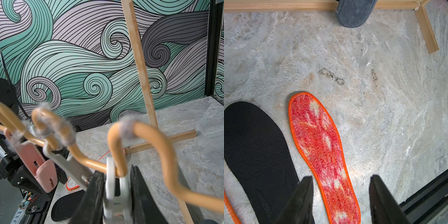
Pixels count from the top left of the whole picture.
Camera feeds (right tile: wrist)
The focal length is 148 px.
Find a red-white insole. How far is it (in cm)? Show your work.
Pixel: (321, 145)
Opposite edges: (309, 168), (343, 154)
Apparent size = √((343 − 309)² + (168 − 154)²) = 37 px
Real size ≈ 6.2 cm
Depth = focal length × real size ÷ apparent size = 148 × 6.2 ÷ 37 = 24.8 cm
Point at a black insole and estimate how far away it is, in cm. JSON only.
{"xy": [255, 145], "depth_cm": 22.3}
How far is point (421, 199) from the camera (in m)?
0.326
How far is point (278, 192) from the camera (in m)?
0.223
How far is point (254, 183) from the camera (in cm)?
21.3
